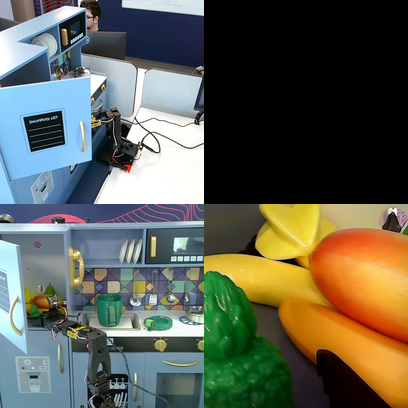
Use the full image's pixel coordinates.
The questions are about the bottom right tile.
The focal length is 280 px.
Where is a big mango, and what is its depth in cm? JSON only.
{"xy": [367, 281], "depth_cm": 12.7}
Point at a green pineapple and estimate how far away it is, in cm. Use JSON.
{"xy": [231, 361], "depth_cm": 9.4}
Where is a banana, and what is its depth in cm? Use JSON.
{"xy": [248, 278], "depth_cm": 19.4}
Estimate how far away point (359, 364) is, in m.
0.13
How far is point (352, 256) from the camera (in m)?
0.13
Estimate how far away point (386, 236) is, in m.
0.14
